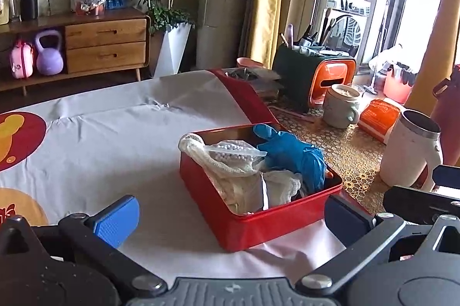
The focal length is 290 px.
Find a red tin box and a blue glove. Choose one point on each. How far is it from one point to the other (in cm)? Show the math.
Red tin box: at (235, 232), depth ≈ 30.5 cm
Blue glove: at (293, 156), depth ≈ 38.0 cm
Offset in the image plane ≈ 11.0 cm
Depth offset = 38.0 − 30.5 = 7.5 cm
Total distance = √(offset in the image plane² + depth offset²) = √(11.0² + 7.5²) = 13.3 cm
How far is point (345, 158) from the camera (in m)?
0.534
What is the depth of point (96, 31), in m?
1.429
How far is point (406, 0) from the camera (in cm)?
235.0
